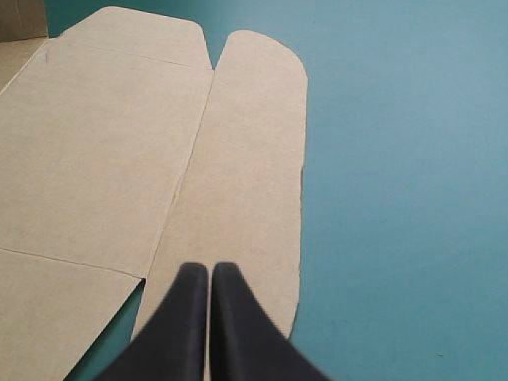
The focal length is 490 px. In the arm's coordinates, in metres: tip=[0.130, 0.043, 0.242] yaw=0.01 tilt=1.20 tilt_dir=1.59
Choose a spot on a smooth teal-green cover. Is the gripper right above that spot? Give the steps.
Smooth teal-green cover: pixel (410, 315)
Going straight down, the gripper lands: below the image
Error right in the image ≈ 0.123 m
Error up in the image ≈ 0.099 m
Image right, in the arm's axes = (cos(yaw), sin(yaw)) = (cos(0.01), sin(0.01)) = (1.000, 0.010)
Image up, in the arm's axes = (-sin(yaw), cos(yaw)) = (-0.010, 1.000)
Move = error right × image right + error up × image up = 0.123 × (1.000, 0.010) + 0.099 × (-0.010, 1.000) = (0.122, 0.100) m
Target = tip + move = (0.130, 0.043) + (0.122, 0.100) = (0.252, 0.143) m
Distance to move = √(0.122² + 0.100²) = 0.158 m
Lined up (within 0.02 m)? 0.158 ≥ 0.02, so no
